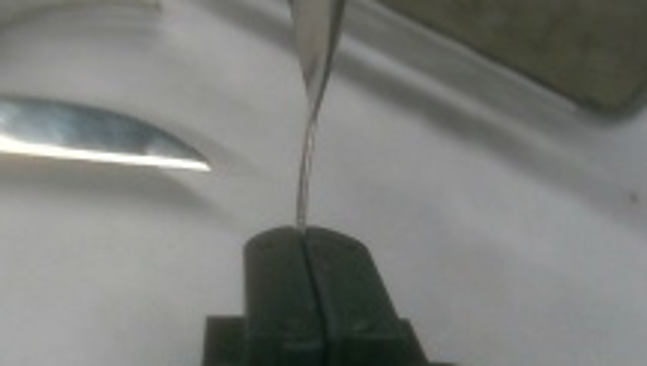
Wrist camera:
### is the point at <639, 151> further away than 84 millimeters from cam
True or false?
True

### is the point at <82, 31> further away than 400 millimeters from cam
True or false?
False

### is the point at <384, 70> further away than 280 millimeters from cam
True or false?
False

### is the point at <166, 139> further away than 80 millimeters from cam
True or false?
True

### is the point at <76, 31> further away than 100 millimeters from cam
True or false?
True

### is the point at <226, 349> further away than 200 millimeters from cam
True or false?
False

### What's the distance to the point at <591, 67> from the camera position?
161 millimeters

